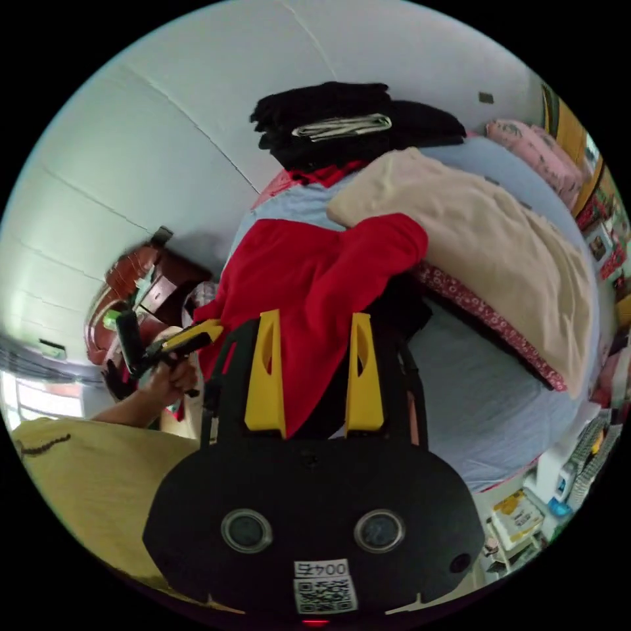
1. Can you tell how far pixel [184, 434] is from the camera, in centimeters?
Around 86.5 centimeters.
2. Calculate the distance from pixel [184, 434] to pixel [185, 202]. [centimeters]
Around 133.9 centimeters.
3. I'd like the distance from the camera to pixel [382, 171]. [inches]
Around 10.8 inches.
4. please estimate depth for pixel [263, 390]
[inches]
Around 2.8 inches.
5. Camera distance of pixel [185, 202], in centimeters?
Around 65.7 centimeters.
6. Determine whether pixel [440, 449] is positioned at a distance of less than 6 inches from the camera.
No.
